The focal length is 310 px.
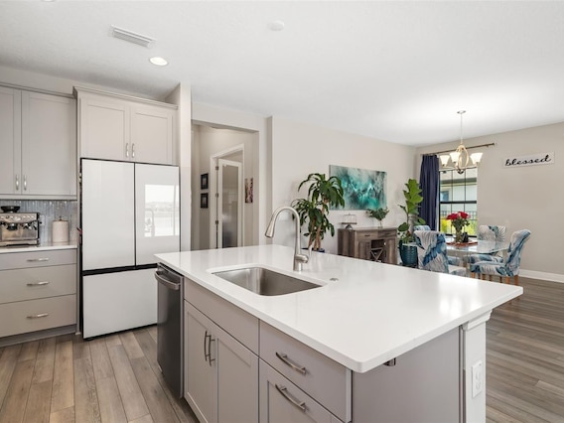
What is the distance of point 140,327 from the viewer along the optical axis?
3236 mm

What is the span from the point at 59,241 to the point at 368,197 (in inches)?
194

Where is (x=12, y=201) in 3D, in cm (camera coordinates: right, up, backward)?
(-268, 10, -320)

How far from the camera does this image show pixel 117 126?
3218mm

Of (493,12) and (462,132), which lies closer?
(493,12)

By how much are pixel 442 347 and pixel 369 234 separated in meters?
4.48

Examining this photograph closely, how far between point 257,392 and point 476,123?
5.43m

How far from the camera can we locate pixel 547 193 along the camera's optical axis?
5.01 m

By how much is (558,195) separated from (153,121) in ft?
20.0

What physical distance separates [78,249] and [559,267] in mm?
6714

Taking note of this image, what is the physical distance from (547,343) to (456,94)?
280 centimetres

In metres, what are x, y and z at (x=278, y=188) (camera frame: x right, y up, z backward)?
(-0.05, 0.35, -4.74)

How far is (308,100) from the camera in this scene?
4.03 metres

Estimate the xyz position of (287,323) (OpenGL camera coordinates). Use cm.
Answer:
(2, -36, -102)

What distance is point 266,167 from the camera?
479cm

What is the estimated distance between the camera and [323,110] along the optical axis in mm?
4436

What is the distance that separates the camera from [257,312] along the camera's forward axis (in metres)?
1.15

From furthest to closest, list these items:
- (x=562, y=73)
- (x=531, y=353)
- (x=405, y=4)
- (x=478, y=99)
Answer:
(x=478, y=99), (x=562, y=73), (x=531, y=353), (x=405, y=4)

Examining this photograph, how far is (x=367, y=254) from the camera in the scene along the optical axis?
5485 millimetres

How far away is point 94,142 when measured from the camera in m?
3.11

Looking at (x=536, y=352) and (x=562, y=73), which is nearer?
(x=536, y=352)

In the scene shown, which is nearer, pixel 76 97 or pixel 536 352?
pixel 536 352

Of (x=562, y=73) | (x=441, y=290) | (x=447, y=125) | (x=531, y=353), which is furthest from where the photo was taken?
(x=447, y=125)
